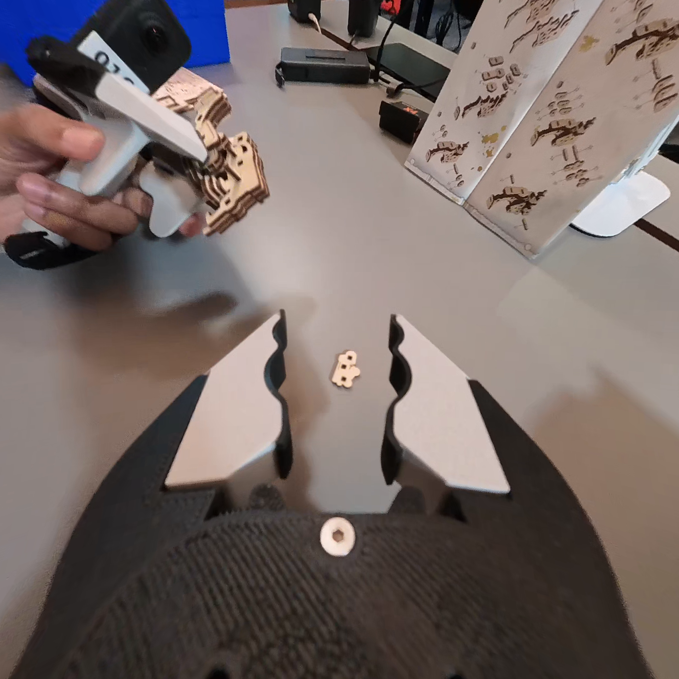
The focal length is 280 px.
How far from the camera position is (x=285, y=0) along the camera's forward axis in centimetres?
61.2

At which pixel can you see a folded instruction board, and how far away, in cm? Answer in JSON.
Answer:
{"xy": [551, 121], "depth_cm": 22.6}

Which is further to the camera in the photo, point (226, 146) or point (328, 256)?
point (328, 256)

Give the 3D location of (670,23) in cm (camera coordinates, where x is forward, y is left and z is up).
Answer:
(17.3, -20.1, 19.2)

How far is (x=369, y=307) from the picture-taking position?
223 millimetres

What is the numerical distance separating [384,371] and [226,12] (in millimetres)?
782

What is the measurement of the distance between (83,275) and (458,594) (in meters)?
0.293

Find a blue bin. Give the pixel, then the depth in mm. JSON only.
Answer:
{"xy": [64, 18], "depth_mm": 327}

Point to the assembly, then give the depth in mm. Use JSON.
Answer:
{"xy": [231, 176], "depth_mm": 140}

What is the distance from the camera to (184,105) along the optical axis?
1.108 feet

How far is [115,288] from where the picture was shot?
21.7cm

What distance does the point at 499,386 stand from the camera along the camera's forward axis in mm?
196

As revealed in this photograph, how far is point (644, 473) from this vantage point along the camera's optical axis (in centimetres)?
17.3

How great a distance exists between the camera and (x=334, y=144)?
0.340 meters

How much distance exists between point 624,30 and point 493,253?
152 mm

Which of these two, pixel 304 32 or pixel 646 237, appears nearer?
pixel 646 237

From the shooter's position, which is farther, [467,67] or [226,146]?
[467,67]

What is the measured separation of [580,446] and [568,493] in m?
0.161

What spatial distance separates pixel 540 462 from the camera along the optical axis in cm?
6.6

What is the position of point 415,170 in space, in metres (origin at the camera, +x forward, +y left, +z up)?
(0.315, -0.084, 0.187)
